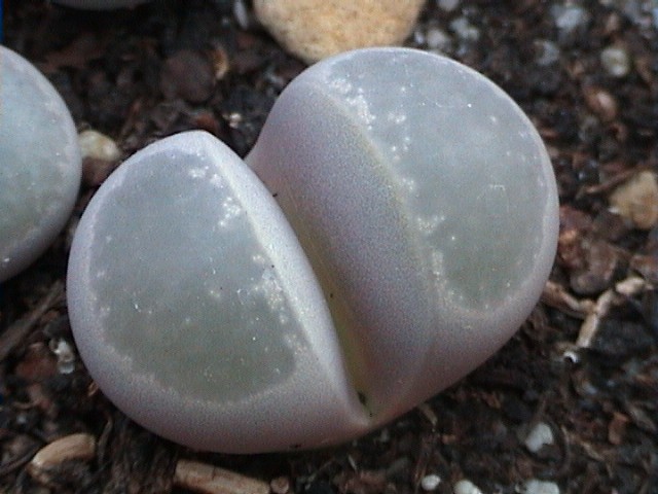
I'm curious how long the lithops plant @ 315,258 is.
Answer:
26 mm.
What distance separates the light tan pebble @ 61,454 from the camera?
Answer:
86 mm.
